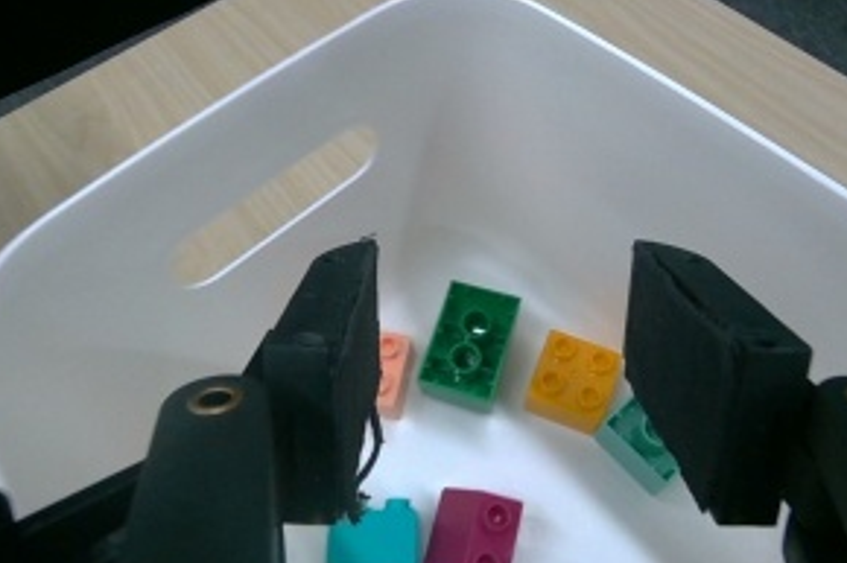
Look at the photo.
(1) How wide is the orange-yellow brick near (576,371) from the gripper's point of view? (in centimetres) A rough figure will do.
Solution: Around 3 cm.
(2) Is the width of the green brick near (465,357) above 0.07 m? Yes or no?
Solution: No.
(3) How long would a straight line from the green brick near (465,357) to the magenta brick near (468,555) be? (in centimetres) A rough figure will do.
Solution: Around 8 cm.
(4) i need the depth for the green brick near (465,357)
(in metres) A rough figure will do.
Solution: Around 0.26 m.
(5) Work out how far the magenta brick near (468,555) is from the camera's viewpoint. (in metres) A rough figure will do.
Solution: Around 0.22 m.
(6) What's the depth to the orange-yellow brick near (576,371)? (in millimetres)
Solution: Around 256 mm.
